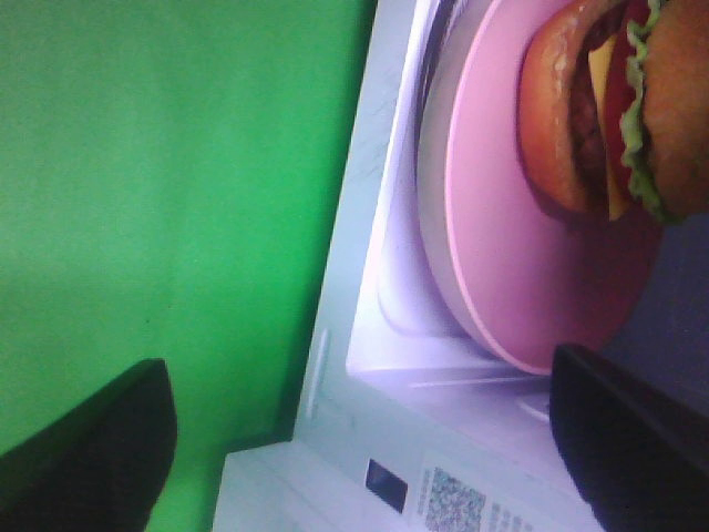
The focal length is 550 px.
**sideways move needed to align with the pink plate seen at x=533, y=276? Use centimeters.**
9.9 cm to the right.

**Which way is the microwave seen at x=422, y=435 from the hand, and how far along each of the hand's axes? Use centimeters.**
2.5 cm to the right, 6.2 cm down and 6.0 cm forward.

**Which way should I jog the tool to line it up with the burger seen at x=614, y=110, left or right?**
Right.

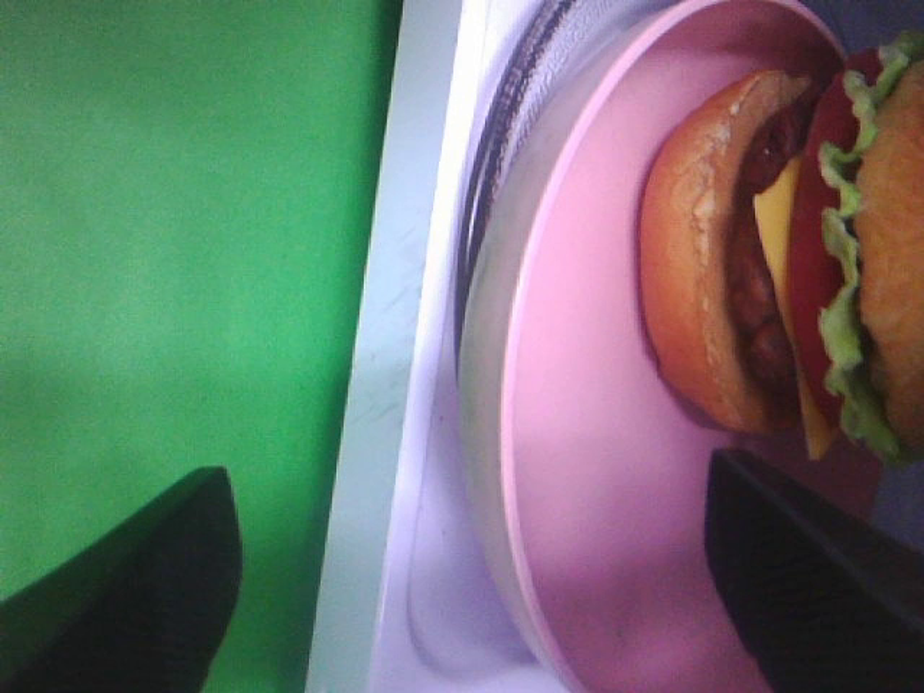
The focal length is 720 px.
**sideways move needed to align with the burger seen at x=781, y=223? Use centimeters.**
7.7 cm to the right.

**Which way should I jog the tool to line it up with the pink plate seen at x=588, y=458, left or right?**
Right.

